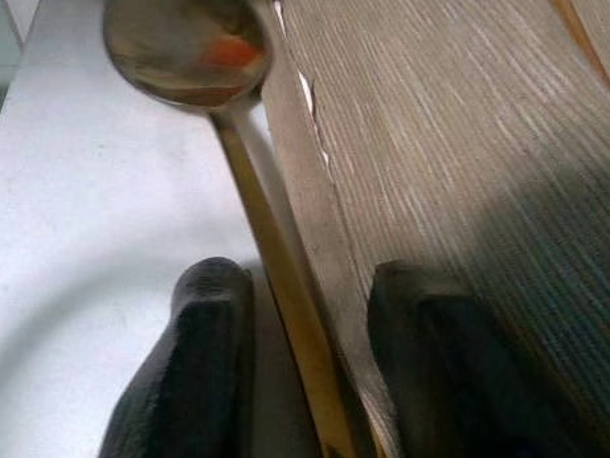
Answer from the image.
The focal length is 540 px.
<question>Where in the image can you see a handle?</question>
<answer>(286, 269)</answer>
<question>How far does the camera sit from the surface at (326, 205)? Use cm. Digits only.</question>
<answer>11.4</answer>
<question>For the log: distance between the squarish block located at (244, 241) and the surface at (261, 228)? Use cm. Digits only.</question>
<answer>not in the image</answer>
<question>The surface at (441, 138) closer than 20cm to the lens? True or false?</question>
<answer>true</answer>
